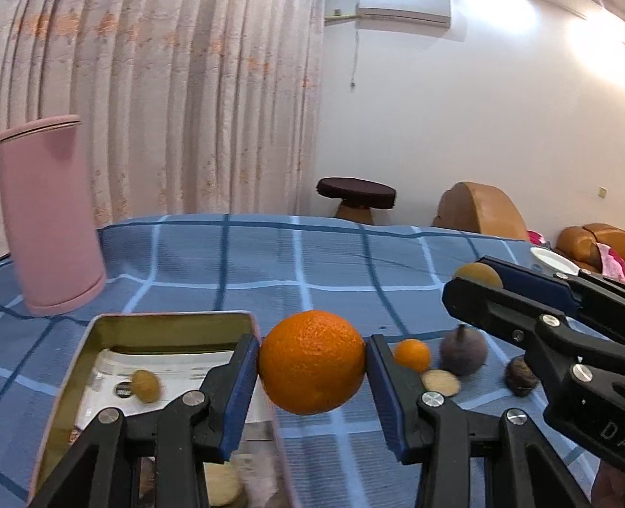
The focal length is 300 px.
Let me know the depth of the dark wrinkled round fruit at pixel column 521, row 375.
The distance between the lens and the dark wrinkled round fruit at pixel column 521, row 375 is 22.0 cm.

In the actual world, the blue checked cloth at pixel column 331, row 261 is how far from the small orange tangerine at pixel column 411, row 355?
Measured in 3D, the distance from the blue checked cloth at pixel column 331, row 261 to the small orange tangerine at pixel column 411, row 355 is 20.4 cm.

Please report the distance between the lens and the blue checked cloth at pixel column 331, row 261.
Along the camera's viewing axis, the blue checked cloth at pixel column 331, row 261 is 41.9 cm out.

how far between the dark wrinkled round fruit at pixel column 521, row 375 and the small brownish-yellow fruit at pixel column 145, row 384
Going straight from the dark wrinkled round fruit at pixel column 521, row 375 to the small brownish-yellow fruit at pixel column 145, row 384 covers 33.7 cm.

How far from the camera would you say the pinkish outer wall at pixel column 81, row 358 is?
Seen from the camera, the pinkish outer wall at pixel column 81, row 358 lies at a depth of 16.7 cm.

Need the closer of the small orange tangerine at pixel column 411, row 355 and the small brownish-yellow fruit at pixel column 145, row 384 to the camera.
The nearer to the camera, of the small orange tangerine at pixel column 411, row 355 and the small brownish-yellow fruit at pixel column 145, row 384, is the small brownish-yellow fruit.

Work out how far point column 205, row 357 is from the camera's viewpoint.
The distance between the lens and point column 205, row 357 is 24.3 cm.

